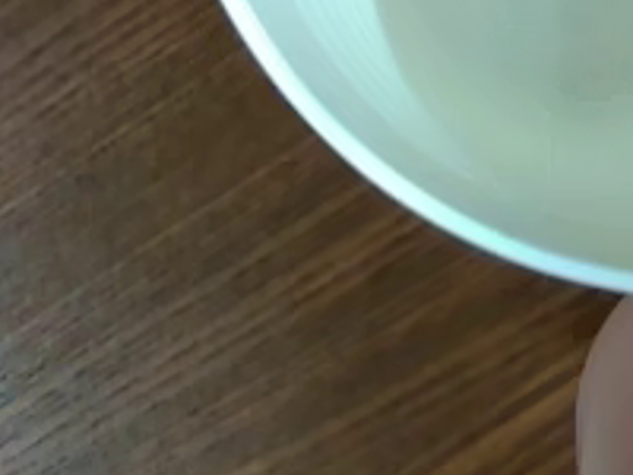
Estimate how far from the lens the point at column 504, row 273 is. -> Close to 160 millimeters.
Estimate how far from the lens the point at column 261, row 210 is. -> Close to 163 millimeters.
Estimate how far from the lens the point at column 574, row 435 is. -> Close to 162 millimeters.
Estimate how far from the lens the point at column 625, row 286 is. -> Close to 74 millimeters.
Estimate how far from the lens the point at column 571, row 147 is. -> Close to 149 millimeters.
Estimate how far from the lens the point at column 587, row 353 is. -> Close to 160 millimeters.
